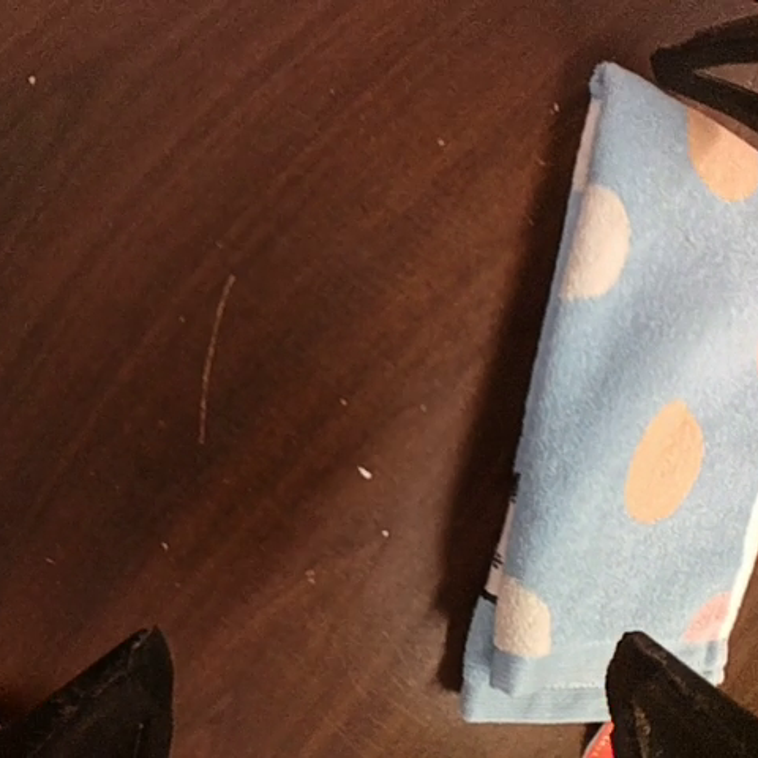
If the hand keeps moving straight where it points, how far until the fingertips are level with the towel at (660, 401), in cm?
Something like 9.4 cm.
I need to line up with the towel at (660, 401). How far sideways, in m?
Close to 0.096 m to the right.
